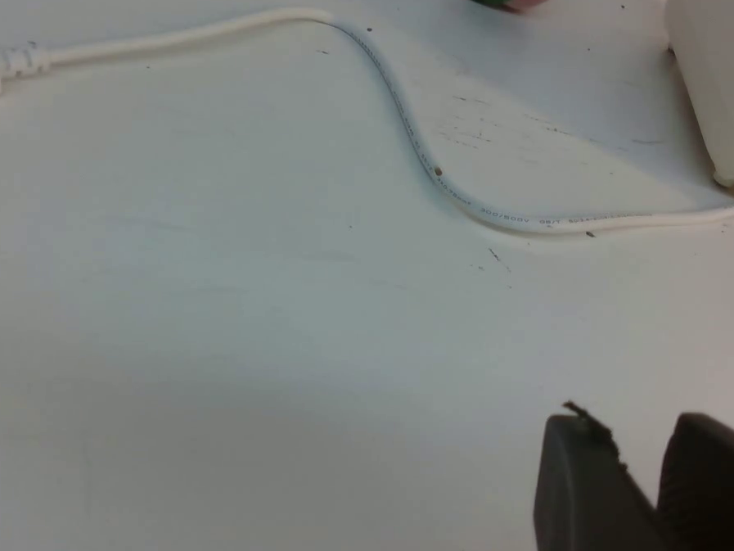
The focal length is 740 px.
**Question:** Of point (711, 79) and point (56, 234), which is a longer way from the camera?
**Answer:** Point (711, 79) is farther.

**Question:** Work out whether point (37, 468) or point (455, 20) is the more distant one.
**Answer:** It's point (455, 20).

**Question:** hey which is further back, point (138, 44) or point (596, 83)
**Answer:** Point (596, 83) is the more distant one.

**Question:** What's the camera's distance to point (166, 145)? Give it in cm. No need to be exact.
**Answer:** Around 30 centimeters.

